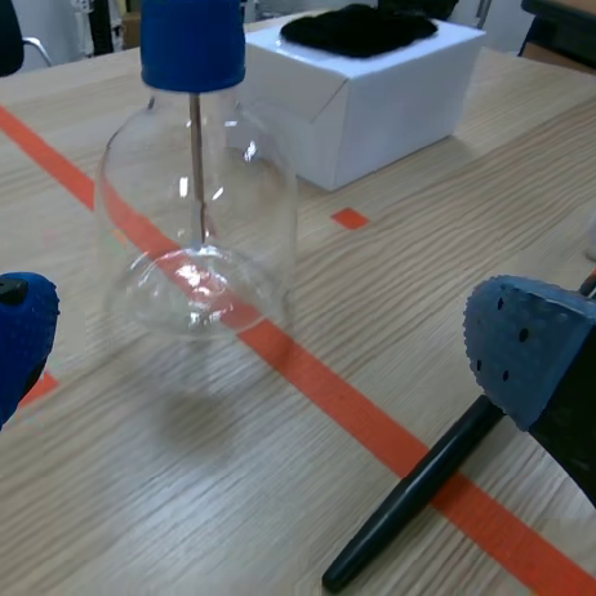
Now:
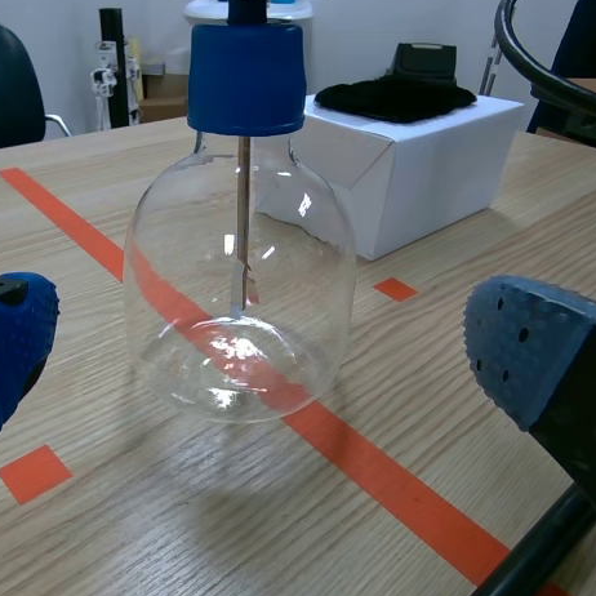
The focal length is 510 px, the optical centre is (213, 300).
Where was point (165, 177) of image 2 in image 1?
[126, 127]
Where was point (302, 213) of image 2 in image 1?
[247, 159]
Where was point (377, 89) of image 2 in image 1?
[339, 22]
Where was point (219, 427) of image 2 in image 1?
[183, 343]
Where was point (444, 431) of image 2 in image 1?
[374, 343]
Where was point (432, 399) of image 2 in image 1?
[368, 316]
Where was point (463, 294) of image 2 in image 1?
[411, 224]
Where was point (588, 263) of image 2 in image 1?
[533, 190]
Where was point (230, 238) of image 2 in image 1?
[184, 181]
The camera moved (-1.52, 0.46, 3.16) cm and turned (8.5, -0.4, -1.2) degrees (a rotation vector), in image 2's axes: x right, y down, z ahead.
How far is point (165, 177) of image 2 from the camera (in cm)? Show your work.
Match in image 1: (126, 127)
Lens distortion: small
Corrected for the turn = (126, 127) rotated by (-8.5, 0.4, 1.2) degrees = (136, 206)
Disparity in x = 136 - 165 = -29 px
Pixels from centre = 136 - 213 = -77 px
Depth = (focal length * move right - pixels from centre * move ahead) / disparity = (510 * (-1.52) - (-77) * 3.16) / (-29) = (-775.2 - (-243.32)) / (-29) = -531.88 / (-29) = 18.3 cm
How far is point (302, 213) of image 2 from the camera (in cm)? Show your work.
Match in image 1: (247, 159)
Lens distortion: small
Corrected for the turn = (247, 159) rotated by (-8.5, 0.4, 1.2) degrees = (252, 238)
Disparity in x = 252 - 302 = -50 px
Pixels from centre = 252 - 213 = 39 px
Depth = (focal length * move right - pixels from centre * move ahead) / disparity = (510 * (-1.52) - 39 * 3.16) / (-50) = (-775.2 - 123.24) / (-50) = -898.44 / (-50) = 18.0 cm
